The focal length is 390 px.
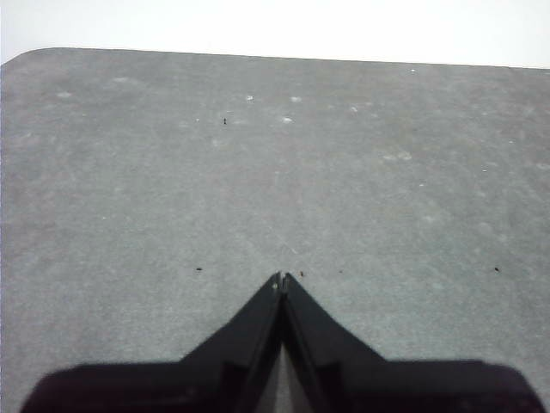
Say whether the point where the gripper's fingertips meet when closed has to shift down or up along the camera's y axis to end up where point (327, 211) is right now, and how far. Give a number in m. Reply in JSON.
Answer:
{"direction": "up", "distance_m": 0.023}

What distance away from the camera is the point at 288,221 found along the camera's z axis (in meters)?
0.322

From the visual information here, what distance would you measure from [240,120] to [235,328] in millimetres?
407

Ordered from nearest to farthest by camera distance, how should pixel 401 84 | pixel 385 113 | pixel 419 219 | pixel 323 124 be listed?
1. pixel 419 219
2. pixel 323 124
3. pixel 385 113
4. pixel 401 84

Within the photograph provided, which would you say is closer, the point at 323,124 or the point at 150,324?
the point at 150,324

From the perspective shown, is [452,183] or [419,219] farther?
[452,183]

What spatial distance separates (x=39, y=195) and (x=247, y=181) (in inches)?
6.90

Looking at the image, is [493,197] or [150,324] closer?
[150,324]

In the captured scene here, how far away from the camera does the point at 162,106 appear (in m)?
0.493

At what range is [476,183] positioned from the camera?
0.390 m

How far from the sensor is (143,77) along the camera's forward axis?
573 millimetres

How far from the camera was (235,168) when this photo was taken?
386 mm

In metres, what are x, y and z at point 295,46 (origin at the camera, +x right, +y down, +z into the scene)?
(0.024, -0.285, 0.696)

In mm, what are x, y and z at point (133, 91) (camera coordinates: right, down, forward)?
(-199, -155, 527)

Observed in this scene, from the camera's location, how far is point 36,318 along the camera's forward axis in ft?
0.762

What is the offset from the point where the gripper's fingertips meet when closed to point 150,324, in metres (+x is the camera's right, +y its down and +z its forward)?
(-0.078, 0.043, 0.101)

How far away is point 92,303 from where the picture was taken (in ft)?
0.801

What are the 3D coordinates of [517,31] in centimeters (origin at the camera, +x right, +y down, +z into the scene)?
(42.2, -31.5, 70.0)

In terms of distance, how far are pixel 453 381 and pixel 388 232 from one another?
27.2cm

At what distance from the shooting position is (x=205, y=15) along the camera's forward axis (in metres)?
0.656

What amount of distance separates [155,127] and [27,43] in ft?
1.345

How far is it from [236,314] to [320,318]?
0.021 metres

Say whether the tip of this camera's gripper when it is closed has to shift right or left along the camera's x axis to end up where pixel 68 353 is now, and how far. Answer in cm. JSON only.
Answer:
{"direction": "left", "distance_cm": 11.7}

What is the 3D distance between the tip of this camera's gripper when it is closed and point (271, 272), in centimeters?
14.3

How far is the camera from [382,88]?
60.0 cm

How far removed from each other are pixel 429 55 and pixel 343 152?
419mm

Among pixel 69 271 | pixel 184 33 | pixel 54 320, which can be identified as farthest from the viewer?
pixel 184 33
